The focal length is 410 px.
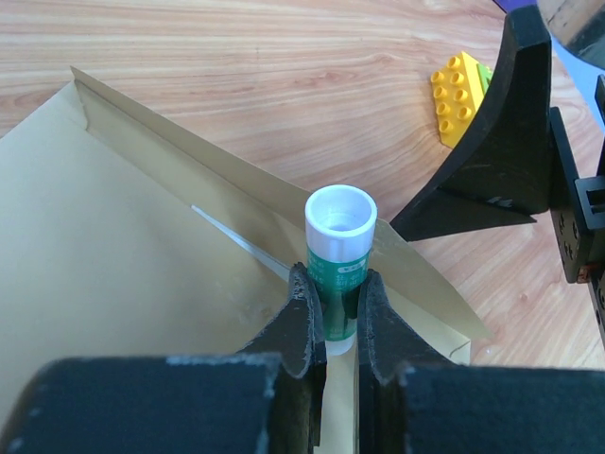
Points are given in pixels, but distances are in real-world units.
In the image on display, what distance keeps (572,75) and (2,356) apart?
2.353ft

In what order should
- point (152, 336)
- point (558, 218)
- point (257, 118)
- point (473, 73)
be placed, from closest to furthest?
point (152, 336), point (558, 218), point (257, 118), point (473, 73)

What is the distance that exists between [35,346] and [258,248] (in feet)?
0.26

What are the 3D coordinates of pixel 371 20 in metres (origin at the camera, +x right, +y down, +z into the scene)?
(0.050, -0.150, 0.294)

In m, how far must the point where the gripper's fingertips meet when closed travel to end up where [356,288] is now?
0.03

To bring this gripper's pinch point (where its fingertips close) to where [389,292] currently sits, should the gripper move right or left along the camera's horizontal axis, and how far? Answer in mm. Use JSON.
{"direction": "right", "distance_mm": 29}

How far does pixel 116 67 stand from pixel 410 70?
0.675 feet

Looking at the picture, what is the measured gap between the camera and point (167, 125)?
0.17 m

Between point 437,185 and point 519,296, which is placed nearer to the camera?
point 437,185

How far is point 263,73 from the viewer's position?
215 millimetres

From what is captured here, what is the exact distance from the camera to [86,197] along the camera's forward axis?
147 millimetres

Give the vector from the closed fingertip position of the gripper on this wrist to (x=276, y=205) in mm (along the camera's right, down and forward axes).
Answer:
(-26, -28, 35)

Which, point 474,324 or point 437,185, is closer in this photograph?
point 437,185

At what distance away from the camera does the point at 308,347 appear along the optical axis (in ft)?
0.26

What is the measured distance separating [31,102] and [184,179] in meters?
0.06

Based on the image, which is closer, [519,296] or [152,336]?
[152,336]

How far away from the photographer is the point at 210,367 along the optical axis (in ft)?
0.11

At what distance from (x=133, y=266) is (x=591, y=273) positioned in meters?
0.17

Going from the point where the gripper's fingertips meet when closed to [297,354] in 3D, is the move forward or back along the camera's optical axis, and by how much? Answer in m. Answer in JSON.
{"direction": "back", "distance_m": 0.072}

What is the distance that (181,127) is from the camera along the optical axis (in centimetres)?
16.8

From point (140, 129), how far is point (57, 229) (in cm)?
5.1

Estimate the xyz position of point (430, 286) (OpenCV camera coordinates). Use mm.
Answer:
(63, 29, 194)

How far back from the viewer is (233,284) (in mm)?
161

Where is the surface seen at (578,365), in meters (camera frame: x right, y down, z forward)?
(0.196, 0.099, 0.268)

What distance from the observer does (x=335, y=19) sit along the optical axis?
27.0 cm

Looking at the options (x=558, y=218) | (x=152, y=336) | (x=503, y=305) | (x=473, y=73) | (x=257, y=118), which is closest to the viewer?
(x=152, y=336)

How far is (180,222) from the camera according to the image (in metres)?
0.16
